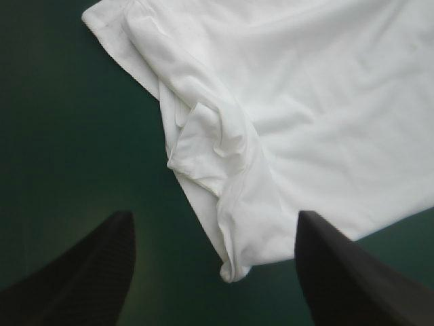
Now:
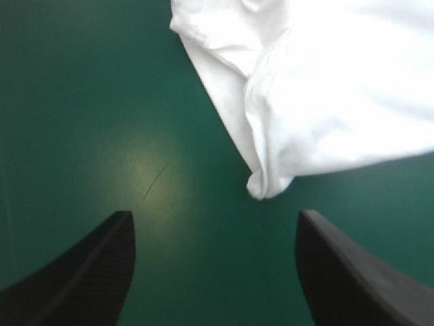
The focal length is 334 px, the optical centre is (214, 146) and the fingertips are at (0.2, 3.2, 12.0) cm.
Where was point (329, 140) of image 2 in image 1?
[274, 241]
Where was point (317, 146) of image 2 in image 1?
[266, 245]
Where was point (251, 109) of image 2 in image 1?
[222, 221]
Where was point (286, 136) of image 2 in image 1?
[245, 240]
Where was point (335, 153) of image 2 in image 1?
[278, 249]
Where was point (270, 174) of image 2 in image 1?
[236, 265]
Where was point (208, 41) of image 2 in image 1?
[192, 174]
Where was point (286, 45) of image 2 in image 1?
[243, 181]
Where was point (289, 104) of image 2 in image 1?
[247, 219]
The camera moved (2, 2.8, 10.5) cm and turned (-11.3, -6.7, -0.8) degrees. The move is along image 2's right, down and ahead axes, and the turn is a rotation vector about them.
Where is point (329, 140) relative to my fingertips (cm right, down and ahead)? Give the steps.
In image 1: (274, 241)
Lens distortion: small
Without the rotation = (274, 241) rotated by (11.3, 6.7, 0.8) degrees = (312, 175)
Parallax in y = 175 − 140 = 35 px
Pixels from centre = 175 − 146 = 29 px
Depth = (focal length × move down − pixels from centre × move ahead) ÷ parallax = (334 × 2.8 − 29 × 10.5) ÷ 35 = (935.2 − 304.5) ÷ 35 = 630.7 ÷ 35 = 18.0 cm
Right of the camera = (x − centre x) × depth ÷ focal length = (329 − 214) × 18.0 ÷ 334 = 6.2 cm
Down from the camera = (y − centre y) × depth ÷ focal length = (140 − 146) × 18.0 ÷ 334 = -0.3 cm
From the fingertips = (right, down, depth) − fingertips = (6.2, -0.3, 18.0) − (0.2, 3.2, 12.0) = (6.0, -3.5, 6.0) cm
Between the fingers? no
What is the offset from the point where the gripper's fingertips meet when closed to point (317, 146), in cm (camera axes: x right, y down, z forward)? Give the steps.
In image 1: (266, 245)
Lens distortion: small
Without the rotation = (266, 245) rotated by (11.3, 6.7, 0.8) degrees = (303, 179)
Parallax in y = 179 − 146 = 33 px
Pixels from centre = 179 − 146 = 33 px
Depth = (focal length × move down − pixels from centre × move ahead) ÷ parallax = (334 × 2.8 − 33 × 10.5) ÷ 33 = (935.2 − 346.5) ÷ 33 = 588.7 ÷ 33 = 17.8 cm
Right of the camera = (x − centre x) × depth ÷ focal length = (317 − 214) × 17.8 ÷ 334 = 5.5 cm
Down from the camera = (y − centre y) × depth ÷ focal length = (146 − 146) × 17.8 ÷ 334 = 0.0 cm
From the fingertips = (right, down, depth) − fingertips = (5.5, 0.0, 17.8) − (0.2, 3.2, 12.0) = (5.3, -3.2, 5.8) cm
Between the fingers? no
